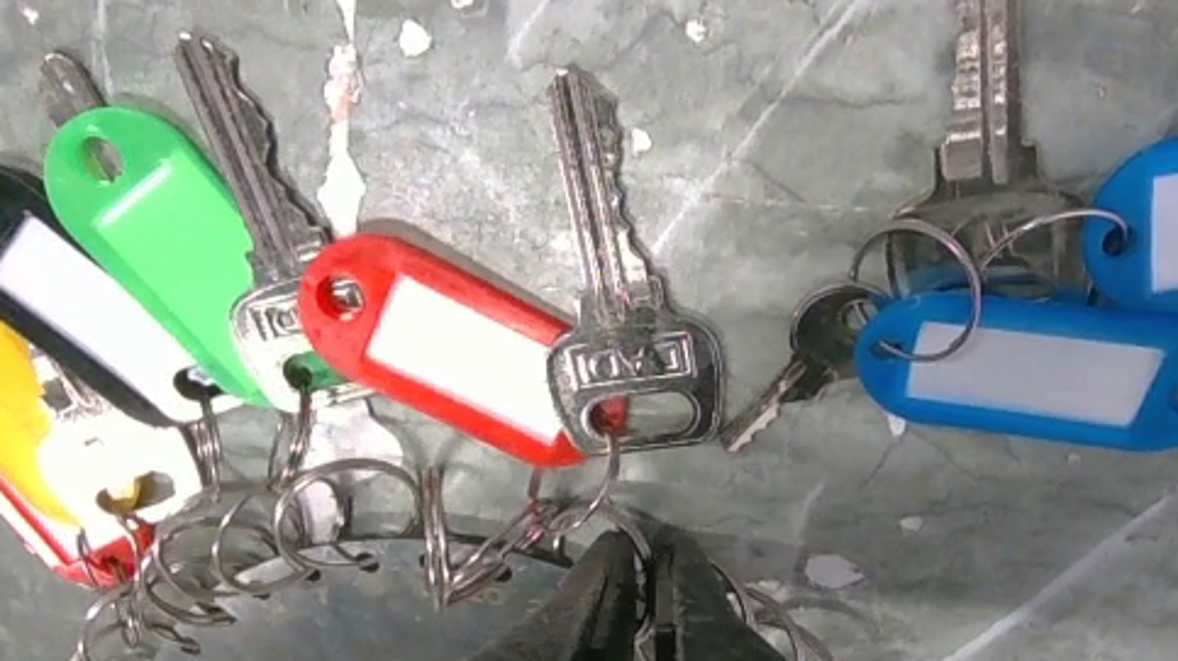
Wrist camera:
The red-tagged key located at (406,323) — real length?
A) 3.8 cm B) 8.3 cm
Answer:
A
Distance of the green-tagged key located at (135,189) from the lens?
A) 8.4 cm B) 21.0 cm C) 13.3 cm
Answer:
C
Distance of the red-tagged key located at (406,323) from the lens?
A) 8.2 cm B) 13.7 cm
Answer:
B
